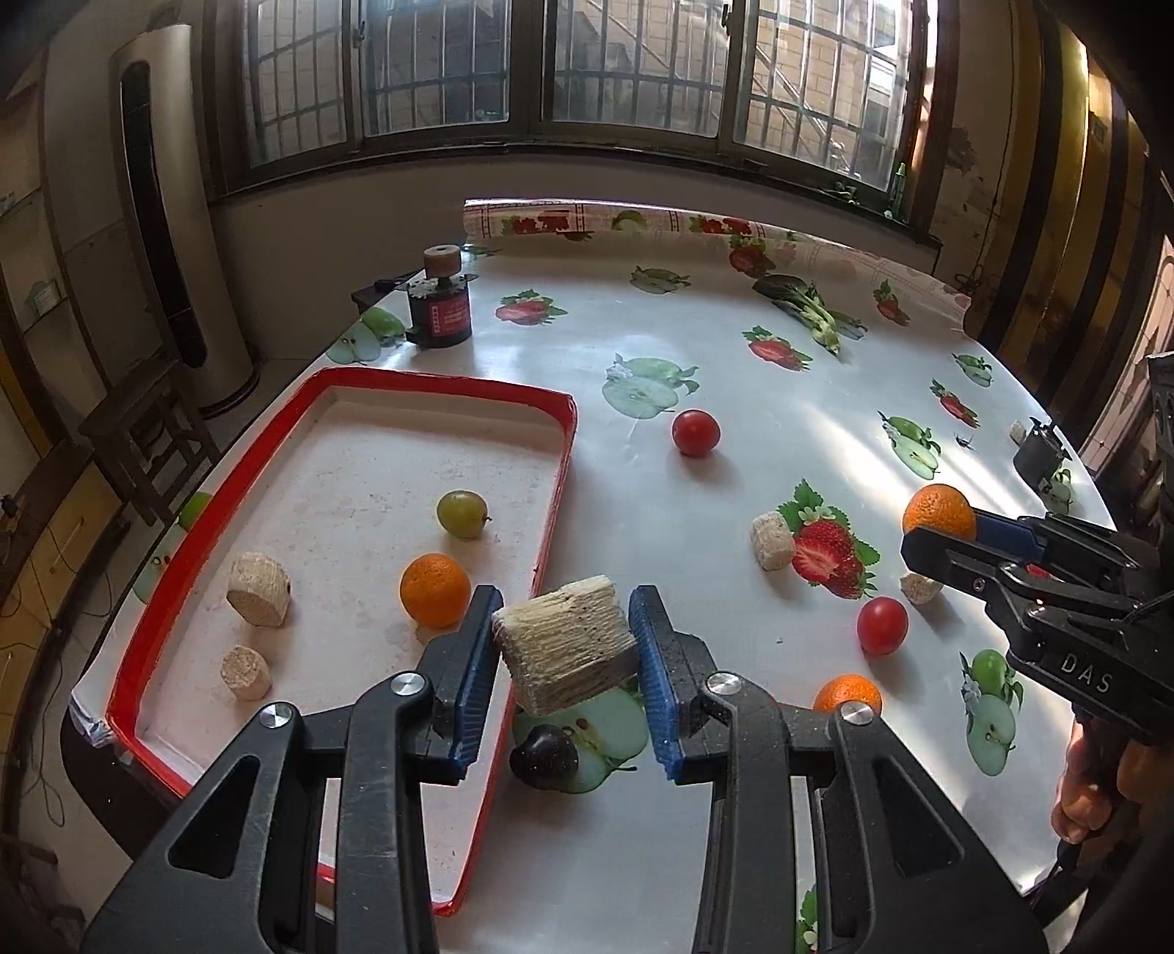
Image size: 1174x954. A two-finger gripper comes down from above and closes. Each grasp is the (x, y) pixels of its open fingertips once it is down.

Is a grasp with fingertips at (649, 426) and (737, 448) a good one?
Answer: Yes

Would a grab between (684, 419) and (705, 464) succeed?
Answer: Yes

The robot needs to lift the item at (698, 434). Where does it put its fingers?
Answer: [[663, 427], [725, 452]]

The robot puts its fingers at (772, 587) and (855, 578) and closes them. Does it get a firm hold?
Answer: No

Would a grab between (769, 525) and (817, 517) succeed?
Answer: No

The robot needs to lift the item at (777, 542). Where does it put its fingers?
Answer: [[720, 547], [809, 542]]

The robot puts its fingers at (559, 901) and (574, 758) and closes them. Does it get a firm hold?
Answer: No

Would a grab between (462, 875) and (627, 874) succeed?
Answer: No

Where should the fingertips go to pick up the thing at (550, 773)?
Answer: [[487, 755], [601, 762]]

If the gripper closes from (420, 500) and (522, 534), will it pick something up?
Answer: Yes

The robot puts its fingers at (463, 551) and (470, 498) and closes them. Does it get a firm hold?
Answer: Yes

